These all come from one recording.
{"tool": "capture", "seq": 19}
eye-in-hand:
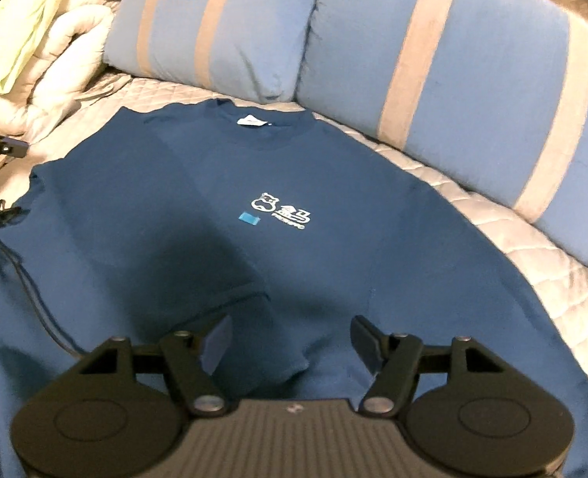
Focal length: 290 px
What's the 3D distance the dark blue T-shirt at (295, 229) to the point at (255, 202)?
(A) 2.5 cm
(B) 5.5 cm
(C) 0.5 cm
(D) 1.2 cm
B
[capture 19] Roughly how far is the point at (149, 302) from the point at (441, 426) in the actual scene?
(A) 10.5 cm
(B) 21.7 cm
B
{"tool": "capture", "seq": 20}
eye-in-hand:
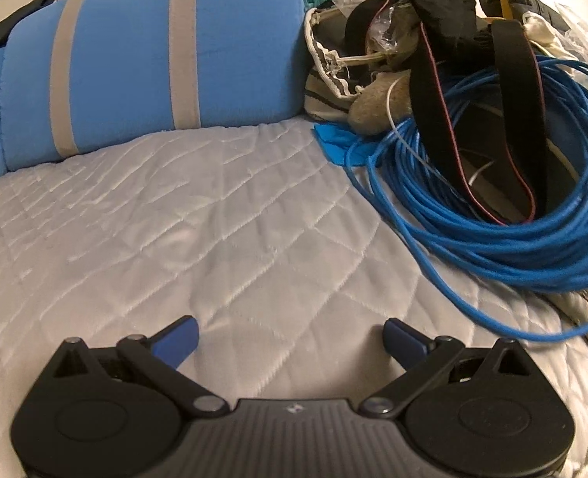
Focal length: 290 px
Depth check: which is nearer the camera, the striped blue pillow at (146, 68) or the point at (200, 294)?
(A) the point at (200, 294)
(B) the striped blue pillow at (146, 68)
A
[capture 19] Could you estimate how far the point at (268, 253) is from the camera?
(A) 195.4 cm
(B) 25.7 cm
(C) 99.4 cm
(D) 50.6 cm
B
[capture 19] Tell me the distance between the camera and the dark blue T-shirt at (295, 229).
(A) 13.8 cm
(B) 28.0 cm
B
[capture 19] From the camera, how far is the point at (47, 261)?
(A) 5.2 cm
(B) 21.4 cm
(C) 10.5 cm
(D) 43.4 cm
B
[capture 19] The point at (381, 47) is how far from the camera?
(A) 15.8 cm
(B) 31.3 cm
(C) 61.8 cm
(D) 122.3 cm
B
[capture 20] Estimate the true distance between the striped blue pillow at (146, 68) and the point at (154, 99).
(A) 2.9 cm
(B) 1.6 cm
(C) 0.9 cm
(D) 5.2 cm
D
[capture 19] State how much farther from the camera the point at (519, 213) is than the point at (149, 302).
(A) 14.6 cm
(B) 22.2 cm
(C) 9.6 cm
C
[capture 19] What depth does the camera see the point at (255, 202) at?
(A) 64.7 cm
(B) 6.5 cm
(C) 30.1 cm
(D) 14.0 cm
C
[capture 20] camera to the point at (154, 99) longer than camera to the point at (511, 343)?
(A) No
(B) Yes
B
